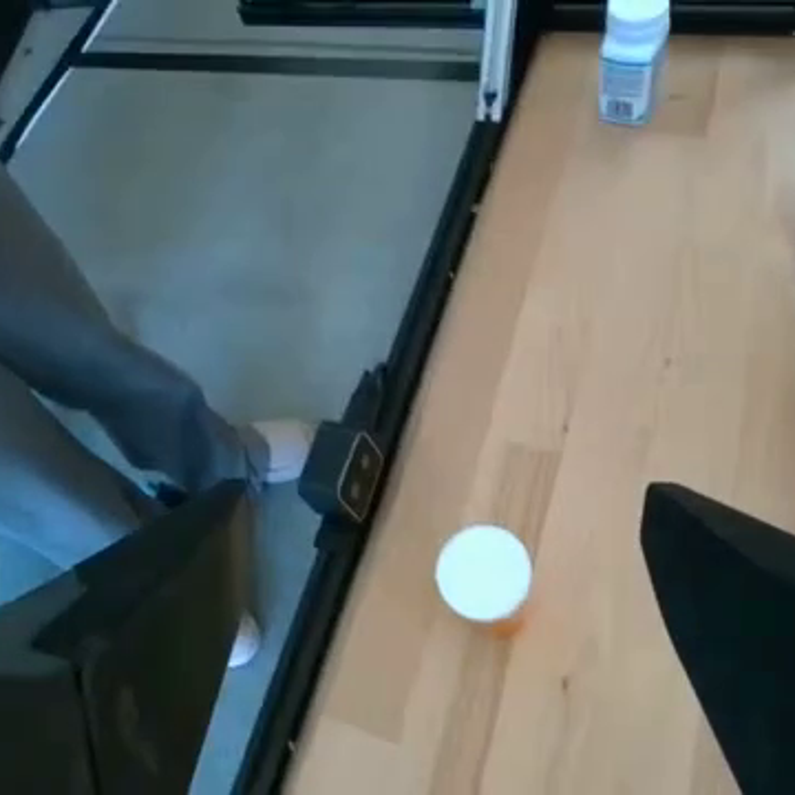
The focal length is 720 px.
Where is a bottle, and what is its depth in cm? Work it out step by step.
Pixel: (619, 102)
Edge pixels: (602, 56), (661, 65)
Size in the image = √((661 − 602)² + (65 − 56)²) = 60 px
True size ≈ 4.1 cm
Distance from the camera = focal length × true size / size in the image = 720 × 4.1 / 60 = 49.2 cm
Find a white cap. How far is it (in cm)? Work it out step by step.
Pixel: (482, 564)
Edge pixels: (436, 574), (531, 574)
Size in the image = 531 − 436 = 95 px
True size ≈ 4.5 cm
Distance from the camera = focal length × true size / size in the image = 720 × 4.5 / 95 = 34.1 cm
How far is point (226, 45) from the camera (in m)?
2.028
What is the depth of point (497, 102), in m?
0.562
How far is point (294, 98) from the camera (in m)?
1.858
